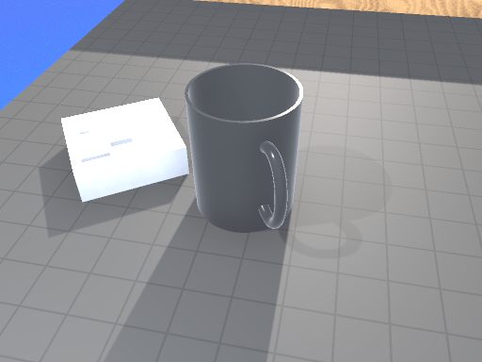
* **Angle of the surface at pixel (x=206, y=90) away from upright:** 0°
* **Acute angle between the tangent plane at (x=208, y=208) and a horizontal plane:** 89°
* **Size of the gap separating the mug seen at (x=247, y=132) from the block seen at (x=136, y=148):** 22 mm
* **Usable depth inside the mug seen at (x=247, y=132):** 119 mm
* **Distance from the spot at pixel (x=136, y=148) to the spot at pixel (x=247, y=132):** 162 mm
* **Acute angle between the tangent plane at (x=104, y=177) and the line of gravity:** 0°
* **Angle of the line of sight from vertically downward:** 49°
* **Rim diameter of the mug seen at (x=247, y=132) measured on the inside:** 94 mm
